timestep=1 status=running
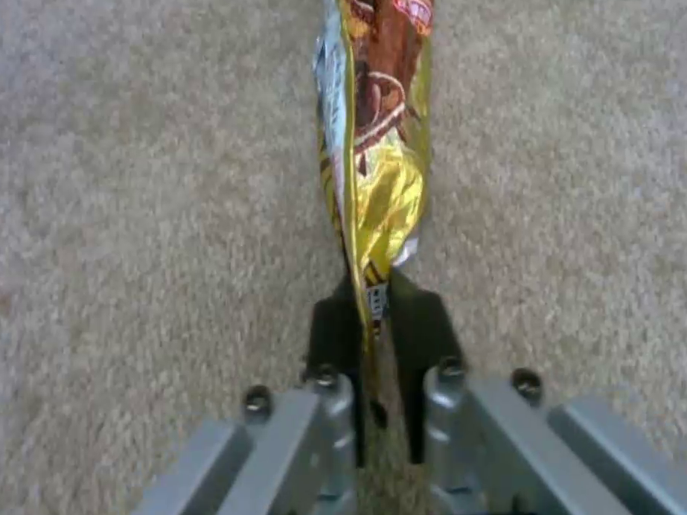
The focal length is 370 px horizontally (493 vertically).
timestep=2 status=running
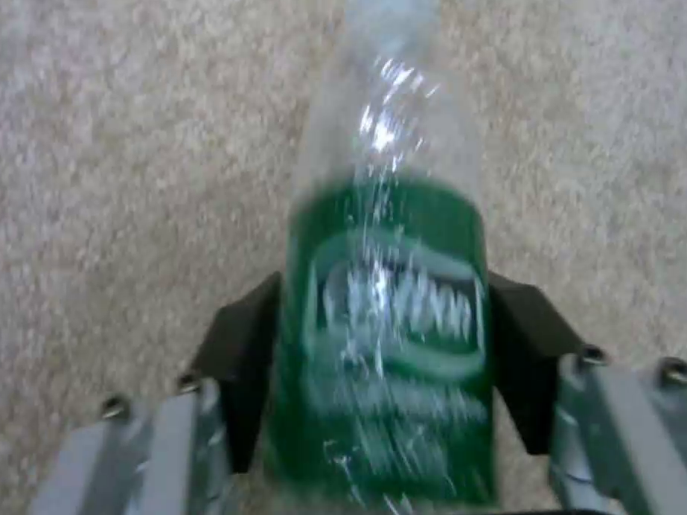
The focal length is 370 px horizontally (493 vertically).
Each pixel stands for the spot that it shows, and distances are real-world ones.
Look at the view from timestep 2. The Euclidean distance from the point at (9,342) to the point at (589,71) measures 27.3 cm.
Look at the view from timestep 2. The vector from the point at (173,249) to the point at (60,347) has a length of 3.9 cm.
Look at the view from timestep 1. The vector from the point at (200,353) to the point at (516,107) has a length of 15.1 cm.
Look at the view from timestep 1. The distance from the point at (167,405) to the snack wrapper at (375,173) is 8.7 cm.
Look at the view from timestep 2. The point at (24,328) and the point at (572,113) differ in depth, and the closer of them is the point at (24,328).
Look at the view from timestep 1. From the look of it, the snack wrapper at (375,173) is 12.7 cm from the camera.
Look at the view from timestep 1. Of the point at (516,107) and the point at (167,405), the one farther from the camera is the point at (516,107).
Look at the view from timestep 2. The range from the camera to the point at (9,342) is 11.0 cm.
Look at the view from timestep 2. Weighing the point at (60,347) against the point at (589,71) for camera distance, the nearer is the point at (60,347).
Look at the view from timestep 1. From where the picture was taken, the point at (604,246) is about 13.9 cm away.
